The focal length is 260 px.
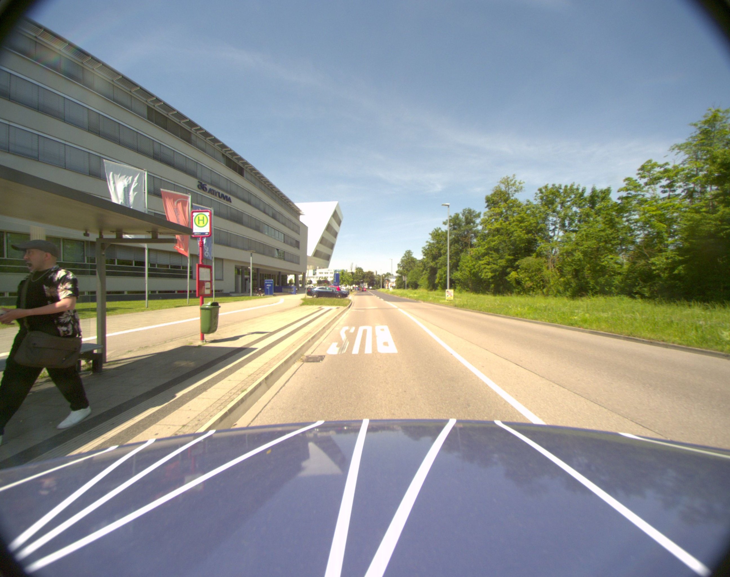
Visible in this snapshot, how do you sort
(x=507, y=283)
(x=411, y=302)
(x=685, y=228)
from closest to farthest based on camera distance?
(x=685, y=228), (x=411, y=302), (x=507, y=283)

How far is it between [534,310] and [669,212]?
12639 mm

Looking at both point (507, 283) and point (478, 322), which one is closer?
point (478, 322)

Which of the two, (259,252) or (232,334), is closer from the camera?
(232,334)

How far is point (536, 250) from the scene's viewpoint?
30.9m

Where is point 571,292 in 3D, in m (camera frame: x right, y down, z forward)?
(18.61, 0.09, 23.23)

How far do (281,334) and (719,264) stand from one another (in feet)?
79.0

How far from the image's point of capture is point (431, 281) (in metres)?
71.0

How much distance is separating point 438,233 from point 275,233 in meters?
41.0

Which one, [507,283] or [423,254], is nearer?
[507,283]

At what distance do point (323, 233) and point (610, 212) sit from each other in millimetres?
59252

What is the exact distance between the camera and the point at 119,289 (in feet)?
70.0

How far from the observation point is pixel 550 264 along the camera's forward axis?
1164 inches

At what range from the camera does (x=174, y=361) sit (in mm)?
5052

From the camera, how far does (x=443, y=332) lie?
929 centimetres

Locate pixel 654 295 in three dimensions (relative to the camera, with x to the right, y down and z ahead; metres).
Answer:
(19.92, 0.30, 17.75)

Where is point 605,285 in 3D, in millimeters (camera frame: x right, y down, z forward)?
(18690, -435, 20081)

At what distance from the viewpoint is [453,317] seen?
1409 centimetres

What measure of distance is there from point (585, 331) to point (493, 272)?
91.3ft

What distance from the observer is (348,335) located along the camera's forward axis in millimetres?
8855

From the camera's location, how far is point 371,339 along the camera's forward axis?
819 centimetres

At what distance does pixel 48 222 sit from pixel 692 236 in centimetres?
2141

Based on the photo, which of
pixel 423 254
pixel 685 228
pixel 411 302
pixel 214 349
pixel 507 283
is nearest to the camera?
pixel 214 349
